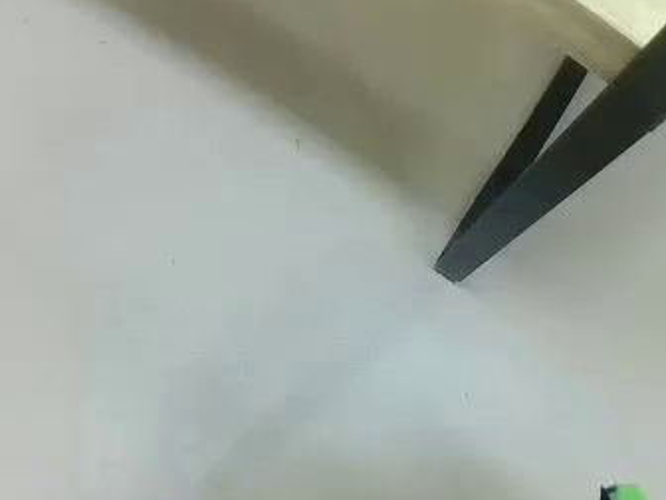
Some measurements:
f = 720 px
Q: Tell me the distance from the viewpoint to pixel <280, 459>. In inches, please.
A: The depth is 9.0 inches.
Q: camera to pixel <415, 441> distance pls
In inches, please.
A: It's roughly 9.1 inches from the lens.
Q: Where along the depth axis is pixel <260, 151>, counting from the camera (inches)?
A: Looks like 9.8 inches.
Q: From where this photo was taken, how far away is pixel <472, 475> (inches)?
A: That's 9.1 inches.
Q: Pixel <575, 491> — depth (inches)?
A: Somewhere near 9.1 inches.
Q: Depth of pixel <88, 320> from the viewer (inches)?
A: Depth: 9.2 inches.
